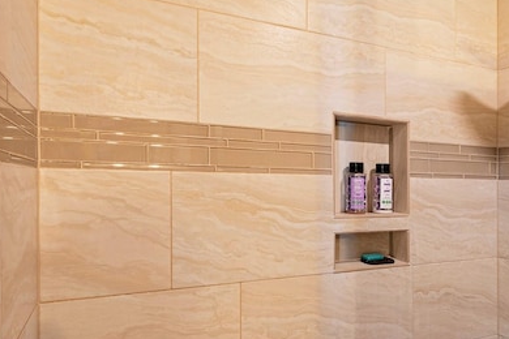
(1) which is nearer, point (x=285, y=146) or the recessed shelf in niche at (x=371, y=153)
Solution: point (x=285, y=146)
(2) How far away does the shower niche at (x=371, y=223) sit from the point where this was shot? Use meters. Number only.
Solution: 1.571
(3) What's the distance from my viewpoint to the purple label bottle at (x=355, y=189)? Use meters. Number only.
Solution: 1.566
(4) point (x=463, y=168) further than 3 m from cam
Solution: no
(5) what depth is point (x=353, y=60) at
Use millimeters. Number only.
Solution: 1548
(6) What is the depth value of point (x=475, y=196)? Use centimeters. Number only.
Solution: 178.8
